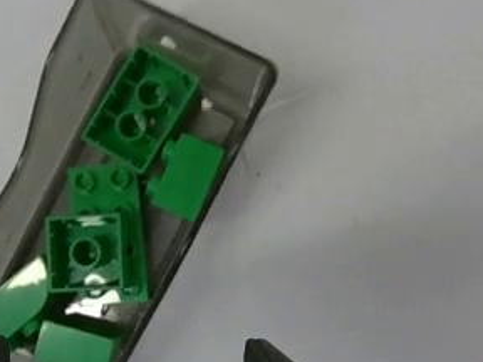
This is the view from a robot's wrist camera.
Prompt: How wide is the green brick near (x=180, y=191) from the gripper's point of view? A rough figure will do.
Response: 20 millimetres.

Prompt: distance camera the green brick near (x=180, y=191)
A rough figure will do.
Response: 266 millimetres.

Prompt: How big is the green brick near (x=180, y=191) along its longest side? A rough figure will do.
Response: 32 millimetres.

